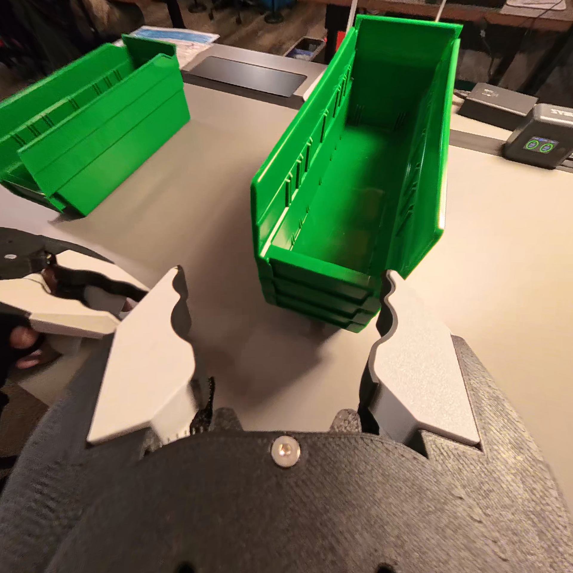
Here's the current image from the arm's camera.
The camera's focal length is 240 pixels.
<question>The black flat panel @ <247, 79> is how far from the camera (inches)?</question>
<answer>About 20.3 in from the camera.</answer>
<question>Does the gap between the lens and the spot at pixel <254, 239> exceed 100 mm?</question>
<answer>Yes</answer>
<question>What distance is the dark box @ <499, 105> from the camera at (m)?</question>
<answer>I'd say 0.403 m.</answer>
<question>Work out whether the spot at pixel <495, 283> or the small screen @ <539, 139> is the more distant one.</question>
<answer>The small screen @ <539, 139> sits farther back.</answer>
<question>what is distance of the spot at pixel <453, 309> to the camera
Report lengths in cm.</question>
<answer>The depth is 26.6 cm.</answer>
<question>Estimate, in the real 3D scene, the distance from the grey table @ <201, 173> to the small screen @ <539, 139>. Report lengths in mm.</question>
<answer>Estimated: 499 mm.</answer>
